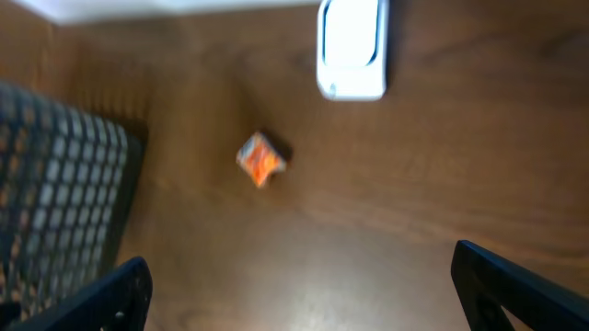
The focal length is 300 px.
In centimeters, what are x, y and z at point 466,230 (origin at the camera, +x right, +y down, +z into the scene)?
(22.0, 8.3, 37.3)

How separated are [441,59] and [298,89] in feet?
0.69

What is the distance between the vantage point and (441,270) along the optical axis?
37.7cm

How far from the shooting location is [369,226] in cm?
41.7

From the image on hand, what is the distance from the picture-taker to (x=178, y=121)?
571 millimetres

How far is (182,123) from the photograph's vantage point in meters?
0.57

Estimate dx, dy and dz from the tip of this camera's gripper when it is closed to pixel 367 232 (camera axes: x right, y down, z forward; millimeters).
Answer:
(106, 60, 322)

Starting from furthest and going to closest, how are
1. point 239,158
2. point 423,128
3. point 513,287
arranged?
1. point 239,158
2. point 423,128
3. point 513,287

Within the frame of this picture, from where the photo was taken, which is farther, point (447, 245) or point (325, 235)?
point (325, 235)

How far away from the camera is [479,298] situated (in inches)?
3.24

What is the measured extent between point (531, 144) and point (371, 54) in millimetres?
224

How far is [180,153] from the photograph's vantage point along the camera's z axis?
1.831 feet

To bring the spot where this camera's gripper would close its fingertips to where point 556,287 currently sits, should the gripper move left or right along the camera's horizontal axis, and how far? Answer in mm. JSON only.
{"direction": "right", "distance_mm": 57}

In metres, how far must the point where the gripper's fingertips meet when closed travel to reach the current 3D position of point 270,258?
0.39

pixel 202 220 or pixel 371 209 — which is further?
pixel 202 220

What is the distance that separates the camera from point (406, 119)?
1.370 feet

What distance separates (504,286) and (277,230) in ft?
1.34

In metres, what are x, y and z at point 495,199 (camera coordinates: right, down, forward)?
(0.252, 0.044, 0.366)

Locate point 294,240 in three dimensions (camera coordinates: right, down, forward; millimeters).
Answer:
(5, 116, 454)

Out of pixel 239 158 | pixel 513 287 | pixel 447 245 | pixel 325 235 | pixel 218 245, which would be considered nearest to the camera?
pixel 513 287

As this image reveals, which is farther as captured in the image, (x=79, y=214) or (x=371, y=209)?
(x=79, y=214)

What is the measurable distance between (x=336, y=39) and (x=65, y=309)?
39.6cm

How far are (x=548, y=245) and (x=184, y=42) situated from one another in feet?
2.17

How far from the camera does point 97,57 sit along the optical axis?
68.8 cm

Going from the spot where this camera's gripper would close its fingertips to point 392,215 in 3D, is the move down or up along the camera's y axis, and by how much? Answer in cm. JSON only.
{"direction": "down", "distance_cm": 3.5}

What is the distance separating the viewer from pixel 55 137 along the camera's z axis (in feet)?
1.39

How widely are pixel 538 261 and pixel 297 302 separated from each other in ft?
1.01
